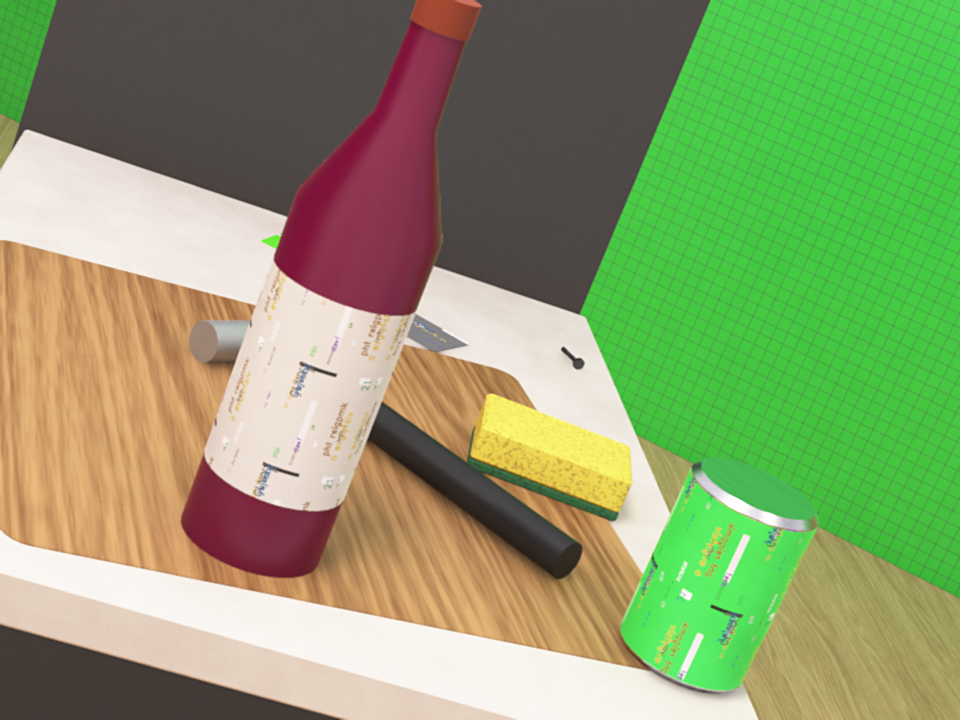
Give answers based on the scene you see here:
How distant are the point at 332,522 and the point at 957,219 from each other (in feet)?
7.958

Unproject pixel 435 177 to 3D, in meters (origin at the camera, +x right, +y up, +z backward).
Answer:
(-0.022, 0.088, -0.870)

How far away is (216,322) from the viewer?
3.743 ft

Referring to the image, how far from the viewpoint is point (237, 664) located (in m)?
0.852

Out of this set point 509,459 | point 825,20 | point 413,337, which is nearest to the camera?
point 509,459

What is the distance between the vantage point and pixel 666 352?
3.384 m

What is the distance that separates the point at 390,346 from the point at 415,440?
216 mm

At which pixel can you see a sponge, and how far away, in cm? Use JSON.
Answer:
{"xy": [551, 457], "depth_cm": 114.0}

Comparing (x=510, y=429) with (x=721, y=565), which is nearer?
(x=721, y=565)

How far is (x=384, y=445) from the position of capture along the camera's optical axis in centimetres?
110.4

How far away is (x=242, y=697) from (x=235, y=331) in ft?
2.311

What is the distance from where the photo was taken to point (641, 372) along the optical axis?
11.184 feet

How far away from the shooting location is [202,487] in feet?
2.989

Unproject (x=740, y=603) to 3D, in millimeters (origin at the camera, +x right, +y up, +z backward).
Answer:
(137, -128, -949)

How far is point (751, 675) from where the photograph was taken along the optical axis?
2.626m

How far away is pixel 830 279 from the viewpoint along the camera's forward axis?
10.656ft

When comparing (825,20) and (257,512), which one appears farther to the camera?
(825,20)

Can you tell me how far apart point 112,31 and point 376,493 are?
63.1 cm
